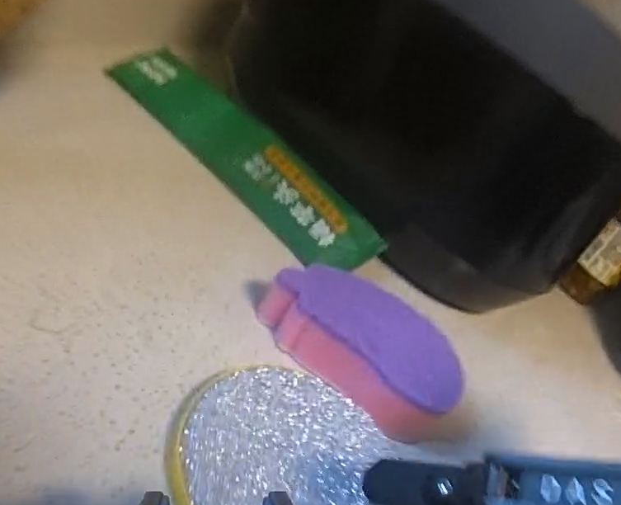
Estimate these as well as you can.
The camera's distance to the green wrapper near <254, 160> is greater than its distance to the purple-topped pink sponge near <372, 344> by 10.5 cm.
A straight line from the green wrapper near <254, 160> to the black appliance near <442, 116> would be 13.1 cm long.
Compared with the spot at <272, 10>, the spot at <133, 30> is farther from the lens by 7.4 cm.
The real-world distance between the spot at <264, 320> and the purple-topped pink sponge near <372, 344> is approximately 6.0 cm.
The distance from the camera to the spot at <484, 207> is 38.6 cm.
